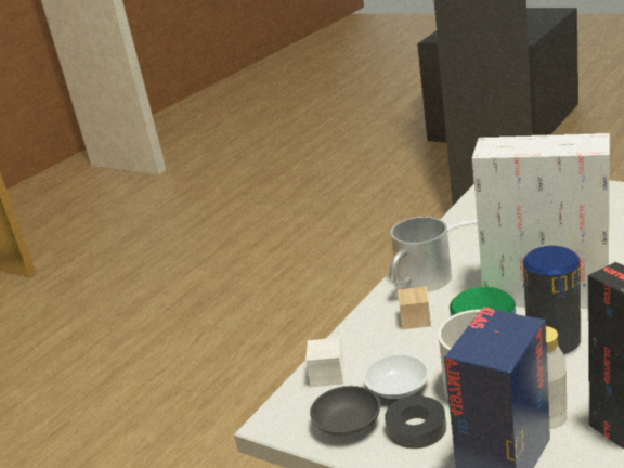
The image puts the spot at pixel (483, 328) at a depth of eighty-five centimetres.
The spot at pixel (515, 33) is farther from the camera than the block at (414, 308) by one hundred thirty-nine centimetres.
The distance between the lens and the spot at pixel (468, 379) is eighty-two centimetres.
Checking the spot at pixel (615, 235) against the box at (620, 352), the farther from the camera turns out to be the spot at pixel (615, 235).
